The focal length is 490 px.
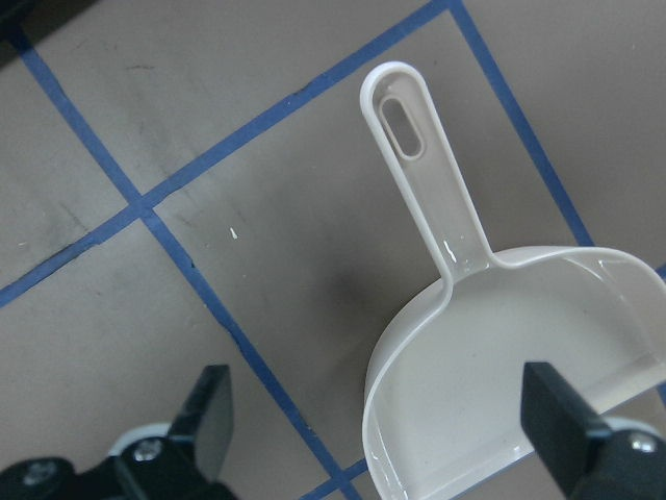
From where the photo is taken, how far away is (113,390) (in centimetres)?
33.3

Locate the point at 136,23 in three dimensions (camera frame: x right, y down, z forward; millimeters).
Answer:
(-125, -138, 297)

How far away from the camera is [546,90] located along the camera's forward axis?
320 millimetres

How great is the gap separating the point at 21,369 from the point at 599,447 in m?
0.354

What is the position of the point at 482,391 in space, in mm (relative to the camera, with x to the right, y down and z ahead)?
(101, 102, 348)

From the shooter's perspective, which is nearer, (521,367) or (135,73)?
(135,73)

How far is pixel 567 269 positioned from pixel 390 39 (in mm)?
197

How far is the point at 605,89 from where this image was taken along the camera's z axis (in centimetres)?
32.3

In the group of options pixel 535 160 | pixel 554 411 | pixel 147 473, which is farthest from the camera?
pixel 535 160

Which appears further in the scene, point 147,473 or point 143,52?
point 143,52

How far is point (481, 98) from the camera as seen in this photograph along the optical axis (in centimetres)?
31.8

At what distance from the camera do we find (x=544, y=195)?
332 millimetres

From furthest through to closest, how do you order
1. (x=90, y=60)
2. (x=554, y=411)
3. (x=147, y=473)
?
1. (x=90, y=60)
2. (x=554, y=411)
3. (x=147, y=473)

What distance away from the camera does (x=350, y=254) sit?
329mm

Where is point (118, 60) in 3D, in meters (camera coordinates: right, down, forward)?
(-0.138, -0.116, 0.300)

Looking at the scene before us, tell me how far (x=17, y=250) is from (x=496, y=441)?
355 mm

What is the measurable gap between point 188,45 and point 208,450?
26.1 centimetres

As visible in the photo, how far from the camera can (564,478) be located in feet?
0.381

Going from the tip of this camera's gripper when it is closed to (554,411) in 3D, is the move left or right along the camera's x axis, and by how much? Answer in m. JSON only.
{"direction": "right", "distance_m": 0.042}

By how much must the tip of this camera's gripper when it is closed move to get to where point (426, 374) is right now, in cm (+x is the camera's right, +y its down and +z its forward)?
(4.8, 5.0, 18.4)

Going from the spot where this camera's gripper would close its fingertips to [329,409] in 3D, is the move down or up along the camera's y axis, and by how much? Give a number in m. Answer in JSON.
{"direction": "down", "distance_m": 0.076}

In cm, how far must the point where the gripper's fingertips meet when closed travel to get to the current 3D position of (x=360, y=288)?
17.5

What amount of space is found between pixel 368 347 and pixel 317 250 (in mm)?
78

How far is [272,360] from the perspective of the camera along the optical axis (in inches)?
13.29

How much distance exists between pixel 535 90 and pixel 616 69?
0.186 feet

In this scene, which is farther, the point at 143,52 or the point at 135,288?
the point at 135,288

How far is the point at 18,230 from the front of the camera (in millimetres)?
312
